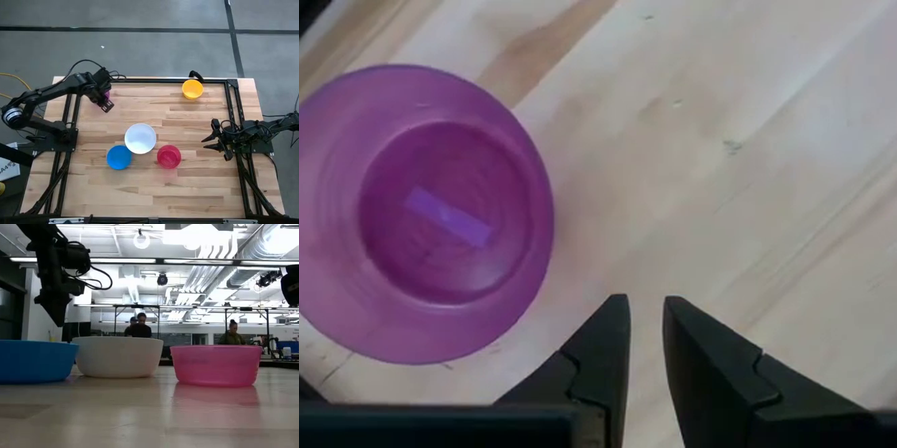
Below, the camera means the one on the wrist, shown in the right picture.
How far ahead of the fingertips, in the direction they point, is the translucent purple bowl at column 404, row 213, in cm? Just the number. 12.3
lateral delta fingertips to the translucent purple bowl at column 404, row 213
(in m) left by 0.117
